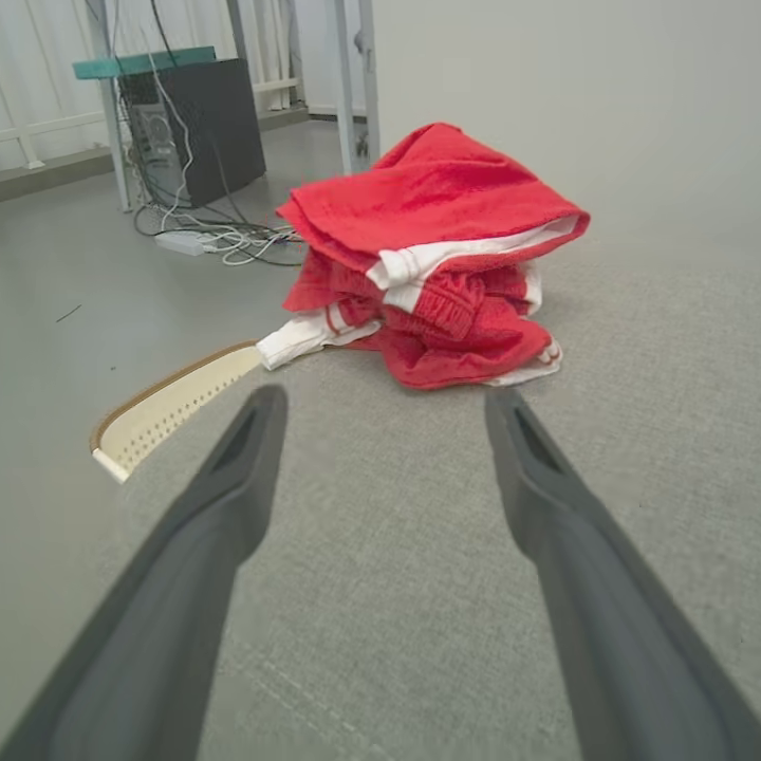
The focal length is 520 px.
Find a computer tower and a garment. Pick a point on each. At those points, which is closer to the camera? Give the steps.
Computer tower: pixel (207, 88), depth ≈ 156.9 cm
Garment: pixel (428, 230), depth ≈ 28.6 cm
Comparison: 28.6 < 156.9
Closer: garment
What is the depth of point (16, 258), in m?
1.497
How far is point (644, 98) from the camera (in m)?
0.677
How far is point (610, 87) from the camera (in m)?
0.694
